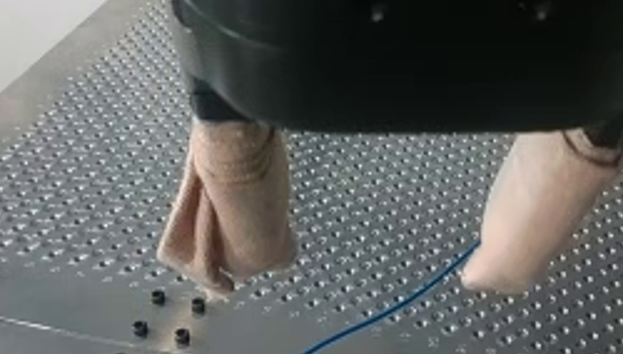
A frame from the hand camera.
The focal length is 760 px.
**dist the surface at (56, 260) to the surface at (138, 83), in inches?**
10.7 inches

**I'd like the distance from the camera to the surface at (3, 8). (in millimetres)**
1785 millimetres

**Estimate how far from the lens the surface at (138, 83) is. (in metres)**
0.790 metres

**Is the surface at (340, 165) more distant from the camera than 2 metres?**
no

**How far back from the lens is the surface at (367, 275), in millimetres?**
569 millimetres

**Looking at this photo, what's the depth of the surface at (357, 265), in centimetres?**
57.8 centimetres

